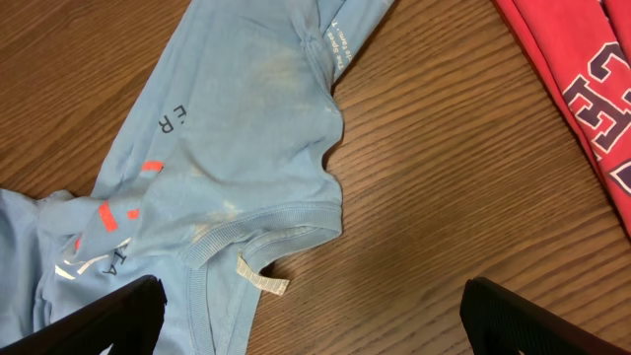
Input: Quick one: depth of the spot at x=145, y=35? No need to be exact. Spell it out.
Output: thirty centimetres
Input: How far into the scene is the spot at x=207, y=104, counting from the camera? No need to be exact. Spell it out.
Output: twenty-nine centimetres
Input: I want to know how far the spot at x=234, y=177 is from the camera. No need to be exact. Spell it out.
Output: twenty-eight centimetres
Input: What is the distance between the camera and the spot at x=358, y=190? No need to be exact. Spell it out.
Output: twenty-six centimetres
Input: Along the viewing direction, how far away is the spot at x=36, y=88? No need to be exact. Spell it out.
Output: thirty-one centimetres
